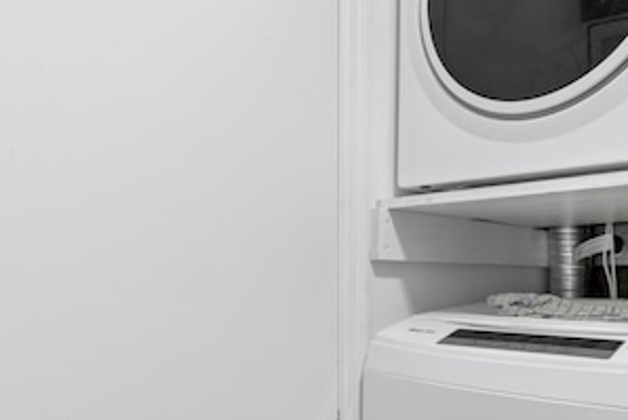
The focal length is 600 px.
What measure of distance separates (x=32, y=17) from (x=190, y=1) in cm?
23

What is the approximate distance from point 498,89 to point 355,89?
27 centimetres

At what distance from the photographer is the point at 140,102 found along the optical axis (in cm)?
90

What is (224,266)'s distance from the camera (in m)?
0.95

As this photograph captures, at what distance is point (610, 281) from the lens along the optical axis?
132 centimetres

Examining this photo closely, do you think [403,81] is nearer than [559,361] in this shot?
No

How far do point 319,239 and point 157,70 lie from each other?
379 millimetres

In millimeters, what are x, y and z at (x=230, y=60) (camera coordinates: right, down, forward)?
(-124, -230, 993)

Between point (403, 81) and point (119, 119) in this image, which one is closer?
point (119, 119)

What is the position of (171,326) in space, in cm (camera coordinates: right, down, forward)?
(-20, 17, 89)

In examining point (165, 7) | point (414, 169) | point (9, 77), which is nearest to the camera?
point (9, 77)

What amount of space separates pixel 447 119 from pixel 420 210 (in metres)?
0.18

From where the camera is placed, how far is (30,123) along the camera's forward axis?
80cm

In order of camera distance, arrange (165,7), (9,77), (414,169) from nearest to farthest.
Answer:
(9,77)
(165,7)
(414,169)

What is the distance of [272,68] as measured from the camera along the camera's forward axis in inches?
41.0

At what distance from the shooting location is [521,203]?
3.32ft

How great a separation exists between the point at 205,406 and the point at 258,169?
1.25 ft

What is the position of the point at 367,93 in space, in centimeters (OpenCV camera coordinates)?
(11, -22, 116)

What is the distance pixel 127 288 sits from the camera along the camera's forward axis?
33.8 inches

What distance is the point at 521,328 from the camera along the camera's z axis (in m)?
0.95

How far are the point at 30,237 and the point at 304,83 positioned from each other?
0.51 metres

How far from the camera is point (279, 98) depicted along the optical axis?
1.04 metres
